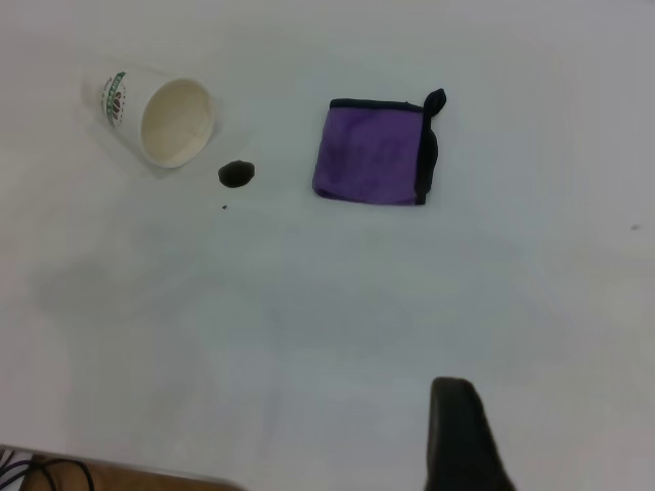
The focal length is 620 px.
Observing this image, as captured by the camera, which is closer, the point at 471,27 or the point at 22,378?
the point at 22,378

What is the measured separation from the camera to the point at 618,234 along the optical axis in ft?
1.771

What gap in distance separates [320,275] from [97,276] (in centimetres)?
20.0

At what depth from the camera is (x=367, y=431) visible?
1.532 feet

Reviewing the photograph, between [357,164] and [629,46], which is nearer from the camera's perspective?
[357,164]

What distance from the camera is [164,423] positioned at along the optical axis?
483 mm

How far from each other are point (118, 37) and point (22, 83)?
0.119 meters

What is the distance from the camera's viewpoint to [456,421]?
0.343 ft

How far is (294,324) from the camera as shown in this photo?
0.518 m

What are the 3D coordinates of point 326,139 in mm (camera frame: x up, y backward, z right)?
(109, -610, 5)

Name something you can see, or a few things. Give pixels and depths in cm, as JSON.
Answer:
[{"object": "coffee stain", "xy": [236, 173], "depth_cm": 61.0}, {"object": "cup", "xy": [159, 118], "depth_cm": 60.1}, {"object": "purple rag", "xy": [374, 164], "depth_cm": 59.3}]

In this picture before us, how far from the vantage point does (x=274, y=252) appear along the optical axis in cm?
55.7

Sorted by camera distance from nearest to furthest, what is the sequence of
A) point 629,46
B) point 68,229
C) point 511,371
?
point 511,371, point 68,229, point 629,46

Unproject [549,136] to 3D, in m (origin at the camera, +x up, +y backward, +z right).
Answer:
(0.110, -0.603, 0.218)

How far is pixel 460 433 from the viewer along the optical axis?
0.331 feet

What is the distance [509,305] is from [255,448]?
232mm

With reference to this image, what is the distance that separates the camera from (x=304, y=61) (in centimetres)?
68.5

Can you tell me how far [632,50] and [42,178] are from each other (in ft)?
2.029
